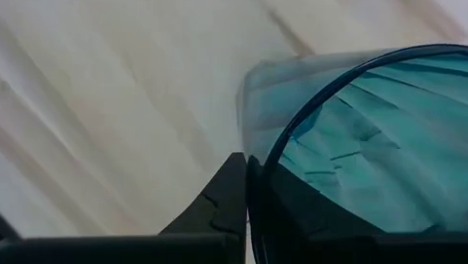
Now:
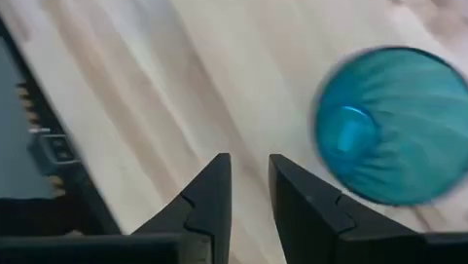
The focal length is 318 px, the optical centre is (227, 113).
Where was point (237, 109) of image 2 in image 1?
[89, 115]
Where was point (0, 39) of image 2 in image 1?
out of view
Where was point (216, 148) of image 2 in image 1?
[94, 151]
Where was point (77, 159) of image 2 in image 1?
out of view
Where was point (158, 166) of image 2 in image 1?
[42, 176]
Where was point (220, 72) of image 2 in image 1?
[59, 74]
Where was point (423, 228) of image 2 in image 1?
hidden
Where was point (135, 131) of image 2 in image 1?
[9, 143]
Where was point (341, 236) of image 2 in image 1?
on the gripper
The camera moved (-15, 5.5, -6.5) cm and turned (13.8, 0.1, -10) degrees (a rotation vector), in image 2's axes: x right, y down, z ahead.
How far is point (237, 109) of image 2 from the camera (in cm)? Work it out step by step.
Match in image 1: (89, 115)
Lens distortion: small
With the camera's turn undone = (89, 115) rotated by (-13.8, -0.1, 10) degrees = (80, 168)
Shift in x = 80 − 237 = -157 px
Pixels from centre = 80 − 227 = -147 px
Depth = (focal length × move right − pixels from centre × move ahead) ÷ shift = (318 × (-15) − (-147) × (-6.5)) ÷ (-157) = (-4770 − 955.5) ÷ (-157) = -5725.5 ÷ (-157) = 36.5 cm
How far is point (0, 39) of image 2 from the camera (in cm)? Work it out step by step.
Match in image 1: out of view, so can't triangulate
Estimated depth ≈ 48.5 cm
